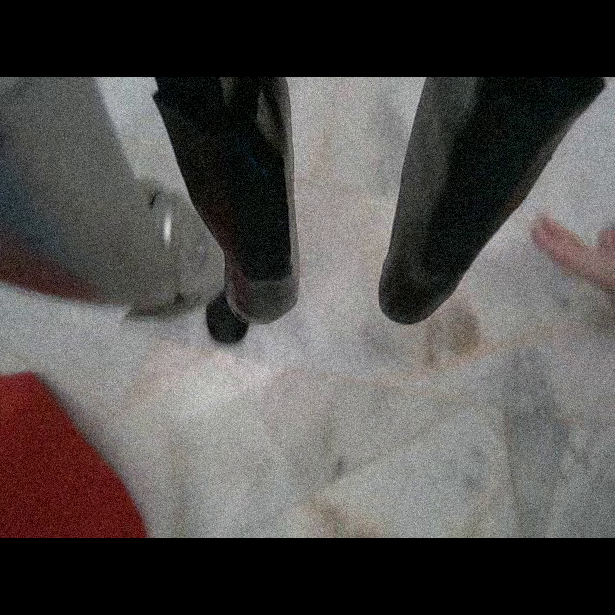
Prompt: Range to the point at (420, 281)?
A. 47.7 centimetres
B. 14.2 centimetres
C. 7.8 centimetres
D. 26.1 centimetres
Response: C. 7.8 centimetres

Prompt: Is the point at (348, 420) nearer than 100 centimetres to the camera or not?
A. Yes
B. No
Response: A. Yes

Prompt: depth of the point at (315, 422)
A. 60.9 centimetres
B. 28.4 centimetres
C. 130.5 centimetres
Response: A. 60.9 centimetres

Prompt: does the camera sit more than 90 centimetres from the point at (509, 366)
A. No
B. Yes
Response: A. No

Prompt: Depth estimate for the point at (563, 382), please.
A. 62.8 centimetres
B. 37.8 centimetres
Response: A. 62.8 centimetres

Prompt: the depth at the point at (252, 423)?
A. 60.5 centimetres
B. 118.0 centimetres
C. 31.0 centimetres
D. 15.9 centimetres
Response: A. 60.5 centimetres

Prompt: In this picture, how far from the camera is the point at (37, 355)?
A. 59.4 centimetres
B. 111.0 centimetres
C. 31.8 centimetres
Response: A. 59.4 centimetres

